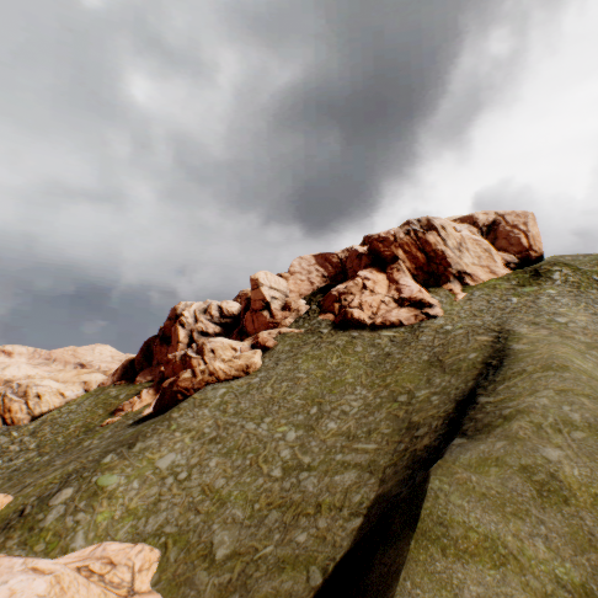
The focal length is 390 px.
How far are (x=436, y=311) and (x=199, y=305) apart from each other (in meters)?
38.8

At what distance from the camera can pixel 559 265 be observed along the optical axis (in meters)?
46.4

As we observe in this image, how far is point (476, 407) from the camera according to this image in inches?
758

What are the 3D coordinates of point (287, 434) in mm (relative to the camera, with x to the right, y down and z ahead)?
(-717, 9920, 28714)

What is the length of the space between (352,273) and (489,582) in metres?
46.6

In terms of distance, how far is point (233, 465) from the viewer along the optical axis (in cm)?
2700

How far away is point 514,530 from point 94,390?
208ft

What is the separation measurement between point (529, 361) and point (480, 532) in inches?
588

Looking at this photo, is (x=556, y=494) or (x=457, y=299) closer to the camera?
(x=556, y=494)

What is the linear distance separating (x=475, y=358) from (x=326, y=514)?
16.8 m

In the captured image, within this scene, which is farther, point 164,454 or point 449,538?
point 164,454

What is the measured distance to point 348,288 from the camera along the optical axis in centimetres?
5014

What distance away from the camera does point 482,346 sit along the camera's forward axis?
3107cm

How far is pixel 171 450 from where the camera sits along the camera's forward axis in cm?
2965

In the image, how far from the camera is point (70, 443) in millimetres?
44063

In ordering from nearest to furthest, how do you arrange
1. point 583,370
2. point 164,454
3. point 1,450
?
point 583,370
point 164,454
point 1,450

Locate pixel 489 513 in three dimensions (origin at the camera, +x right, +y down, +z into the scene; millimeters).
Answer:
(5760, 6492, 11329)

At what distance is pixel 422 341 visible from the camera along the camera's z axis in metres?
37.9

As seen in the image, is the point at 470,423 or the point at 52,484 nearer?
the point at 470,423

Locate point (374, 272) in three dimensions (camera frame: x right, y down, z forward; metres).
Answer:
(10.25, -3.43, 51.60)

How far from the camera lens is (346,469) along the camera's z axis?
896 inches

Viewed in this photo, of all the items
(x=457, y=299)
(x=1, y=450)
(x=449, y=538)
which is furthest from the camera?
(x=1, y=450)

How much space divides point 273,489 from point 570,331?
26720 mm
